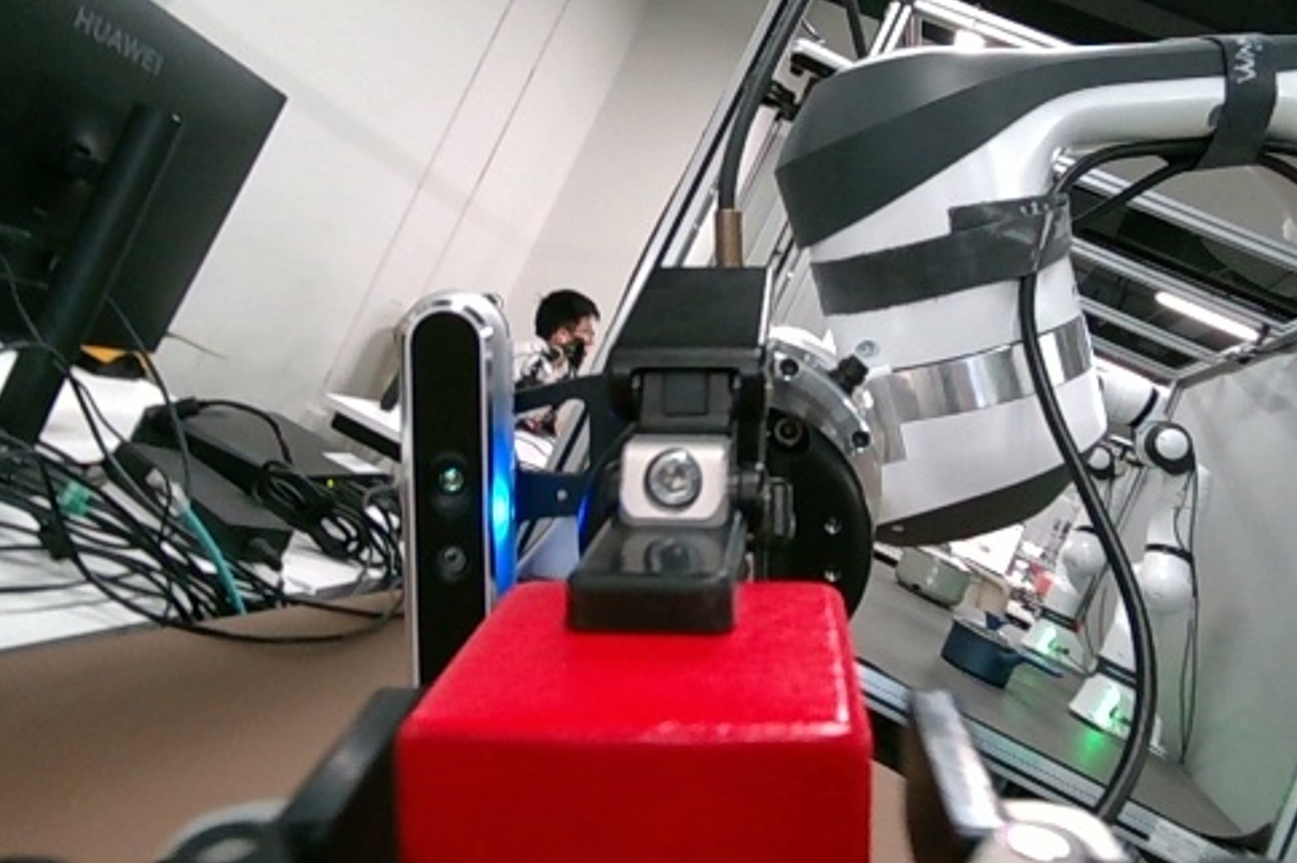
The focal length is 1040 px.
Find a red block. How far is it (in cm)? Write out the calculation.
Pixel: (636, 800)
Opposite edges: (397, 774), (869, 774)
Span in the image = 869 − 397 = 472 px
Real span ≈ 5.3 cm
Distance = focal length × real span / span in the image = 1040 × 5.3 / 472 = 11.7 cm
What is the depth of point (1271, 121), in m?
0.45
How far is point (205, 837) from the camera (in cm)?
11.0
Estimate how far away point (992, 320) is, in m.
0.43
